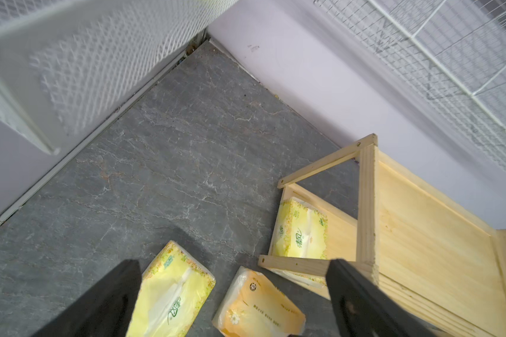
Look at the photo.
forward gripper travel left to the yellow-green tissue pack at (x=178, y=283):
119 millimetres
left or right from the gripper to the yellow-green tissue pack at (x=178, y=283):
left
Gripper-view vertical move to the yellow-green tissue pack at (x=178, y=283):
down
